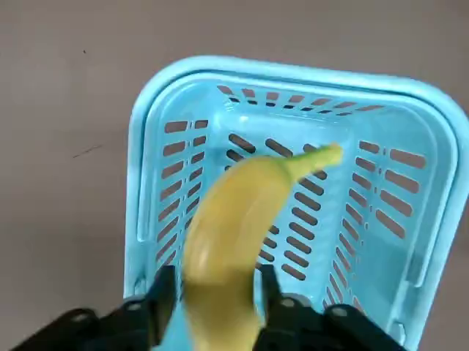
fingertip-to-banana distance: 4.3 centimetres
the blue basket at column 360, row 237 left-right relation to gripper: right
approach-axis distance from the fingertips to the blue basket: 10.3 centimetres
